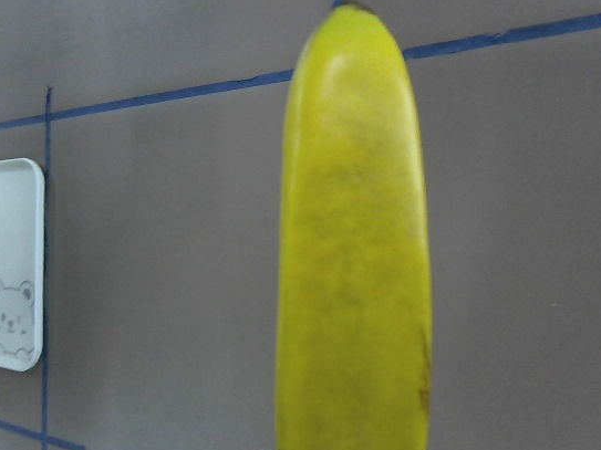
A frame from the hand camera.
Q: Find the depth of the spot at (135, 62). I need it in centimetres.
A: 56.5cm
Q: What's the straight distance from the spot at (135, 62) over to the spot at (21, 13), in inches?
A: 9.3in
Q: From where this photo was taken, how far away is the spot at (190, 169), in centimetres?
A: 52.6cm
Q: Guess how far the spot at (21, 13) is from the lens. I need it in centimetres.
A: 66.9cm
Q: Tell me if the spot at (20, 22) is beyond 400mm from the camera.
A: yep
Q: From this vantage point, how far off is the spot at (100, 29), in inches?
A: 23.4in
